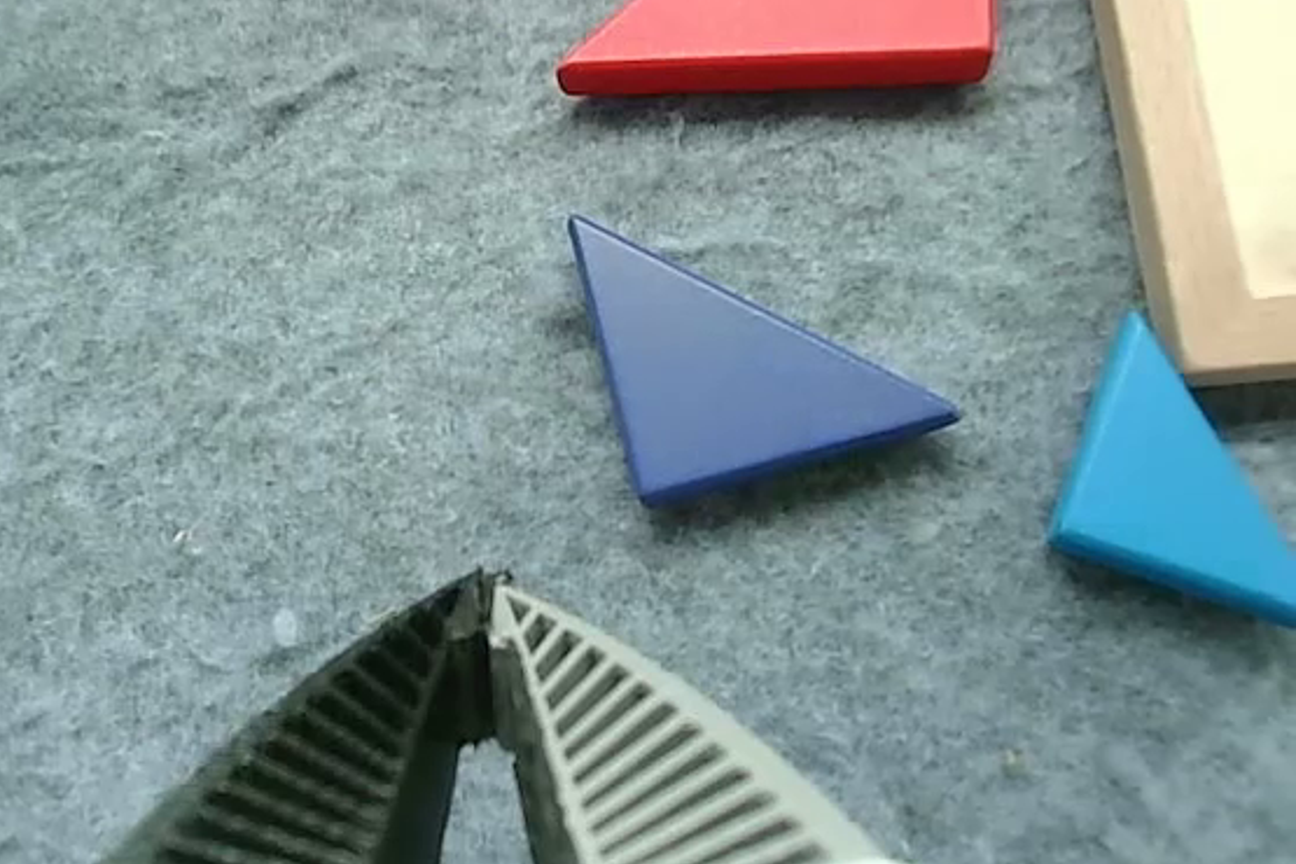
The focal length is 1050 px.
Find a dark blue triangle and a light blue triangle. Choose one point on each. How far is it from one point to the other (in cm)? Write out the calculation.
Dark blue triangle: at (727, 395), depth ≈ 15.3 cm
Light blue triangle: at (1159, 505), depth ≈ 13.9 cm
Gap across the image ≈ 5.6 cm
Depth gap = 15.3 - 13.9 = 1.4 cm
Distance = √(gap across the image² + depth gap²) = √(5.6² + 1.4²) = 5.8 cm
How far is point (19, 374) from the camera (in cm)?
19.2
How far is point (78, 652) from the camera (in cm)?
17.6
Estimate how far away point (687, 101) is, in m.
0.177
